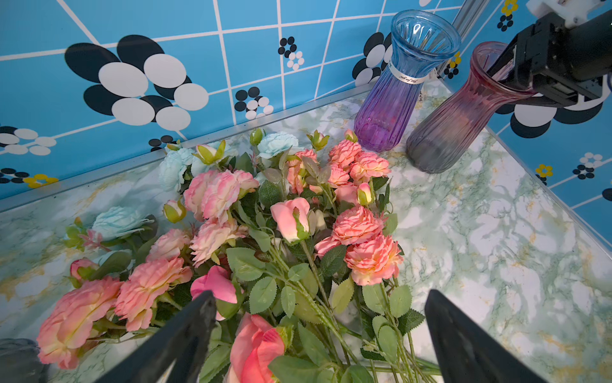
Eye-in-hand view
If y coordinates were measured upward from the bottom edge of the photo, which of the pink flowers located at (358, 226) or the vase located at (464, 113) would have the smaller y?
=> the pink flowers
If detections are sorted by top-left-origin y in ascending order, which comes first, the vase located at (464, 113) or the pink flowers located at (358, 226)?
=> the vase
